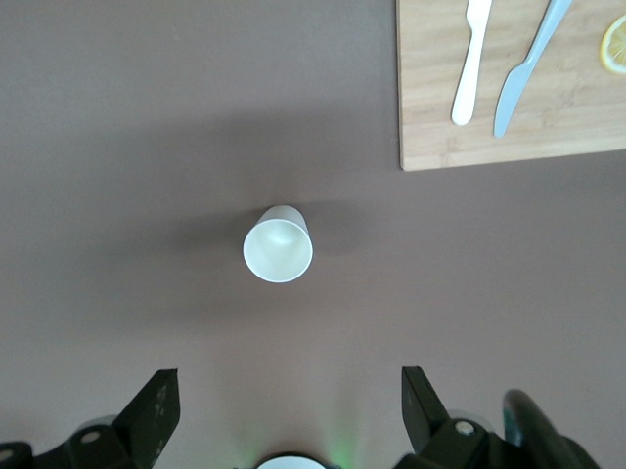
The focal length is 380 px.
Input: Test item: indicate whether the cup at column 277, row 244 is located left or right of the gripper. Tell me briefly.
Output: That's left.
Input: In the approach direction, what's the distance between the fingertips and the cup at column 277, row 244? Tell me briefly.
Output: Something like 0.330 m.
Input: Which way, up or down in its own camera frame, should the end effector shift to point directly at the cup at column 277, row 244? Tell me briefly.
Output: Up in the wrist-cam view.
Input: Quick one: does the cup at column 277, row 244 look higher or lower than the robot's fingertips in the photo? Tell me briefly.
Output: In the photo, the cup at column 277, row 244 appears higher than the robot's fingertips.
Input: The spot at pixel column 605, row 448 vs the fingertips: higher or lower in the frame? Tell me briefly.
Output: The spot at pixel column 605, row 448 is lower in the frame.
